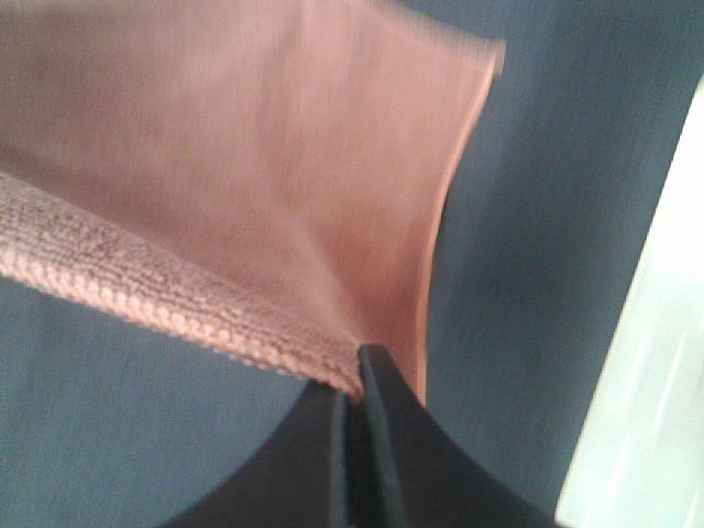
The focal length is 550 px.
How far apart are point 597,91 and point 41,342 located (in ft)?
1.138

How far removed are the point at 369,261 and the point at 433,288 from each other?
0.041m

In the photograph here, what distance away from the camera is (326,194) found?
316 mm

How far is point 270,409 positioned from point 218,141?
15.4 cm

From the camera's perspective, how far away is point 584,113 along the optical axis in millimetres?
325

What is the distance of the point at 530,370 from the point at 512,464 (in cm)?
5.4

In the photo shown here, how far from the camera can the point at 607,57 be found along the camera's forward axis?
327 mm

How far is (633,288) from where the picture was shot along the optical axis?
1.038 ft

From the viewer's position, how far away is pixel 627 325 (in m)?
0.315

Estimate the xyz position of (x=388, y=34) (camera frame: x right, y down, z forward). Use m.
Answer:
(0.021, -0.122, 0.320)

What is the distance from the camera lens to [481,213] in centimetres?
31.9

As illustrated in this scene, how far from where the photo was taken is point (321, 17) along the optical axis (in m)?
0.318

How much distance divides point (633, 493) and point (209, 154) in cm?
30.5

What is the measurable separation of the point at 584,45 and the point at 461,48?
0.242 feet

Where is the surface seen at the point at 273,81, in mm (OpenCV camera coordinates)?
(-45, -93, 316)

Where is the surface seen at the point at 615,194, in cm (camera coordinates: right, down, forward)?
(15.4, -3.0, 32.4)

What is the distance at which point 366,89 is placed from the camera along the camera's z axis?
0.318m

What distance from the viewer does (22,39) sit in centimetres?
30.6
